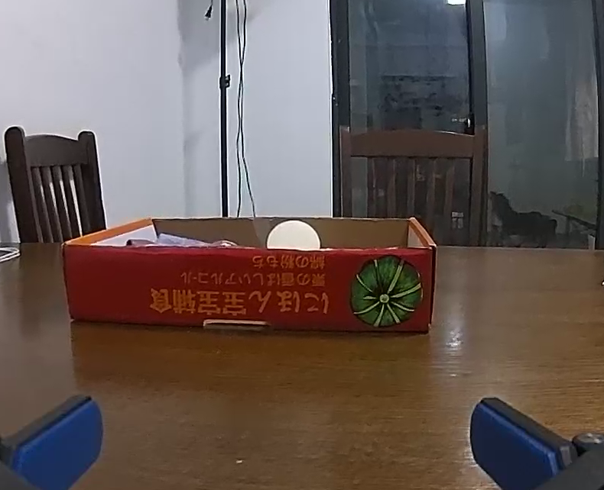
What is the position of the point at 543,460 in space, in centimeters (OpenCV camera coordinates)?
(4.4, 3.9, 9.2)

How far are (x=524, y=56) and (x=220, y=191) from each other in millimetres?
1364

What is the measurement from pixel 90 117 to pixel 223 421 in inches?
54.15

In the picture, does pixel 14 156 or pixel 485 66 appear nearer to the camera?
pixel 14 156

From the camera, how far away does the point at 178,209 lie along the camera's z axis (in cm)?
223.0

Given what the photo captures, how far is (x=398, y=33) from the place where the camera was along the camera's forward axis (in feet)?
7.26

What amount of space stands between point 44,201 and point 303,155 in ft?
3.94

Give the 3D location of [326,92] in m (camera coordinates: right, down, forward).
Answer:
(0.097, -0.592, 2.155)

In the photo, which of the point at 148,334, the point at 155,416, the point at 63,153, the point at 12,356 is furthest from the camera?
the point at 63,153

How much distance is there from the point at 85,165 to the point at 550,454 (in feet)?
4.78

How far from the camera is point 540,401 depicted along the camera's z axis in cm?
31.1

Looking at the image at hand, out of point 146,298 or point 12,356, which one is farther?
point 146,298

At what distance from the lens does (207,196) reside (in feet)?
7.42

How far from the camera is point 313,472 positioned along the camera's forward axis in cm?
24.7

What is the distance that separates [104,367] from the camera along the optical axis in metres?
0.38

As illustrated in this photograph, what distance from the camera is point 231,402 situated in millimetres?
326

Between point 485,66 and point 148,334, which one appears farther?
point 485,66

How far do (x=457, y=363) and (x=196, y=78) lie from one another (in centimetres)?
202.9

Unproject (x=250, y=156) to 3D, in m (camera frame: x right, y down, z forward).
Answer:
(-0.202, -0.348, 2.220)

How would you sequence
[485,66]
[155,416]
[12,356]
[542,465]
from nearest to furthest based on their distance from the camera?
1. [542,465]
2. [155,416]
3. [12,356]
4. [485,66]

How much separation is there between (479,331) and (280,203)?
181.6cm

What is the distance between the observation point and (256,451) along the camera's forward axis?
0.877ft

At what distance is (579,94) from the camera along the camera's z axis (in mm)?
2144
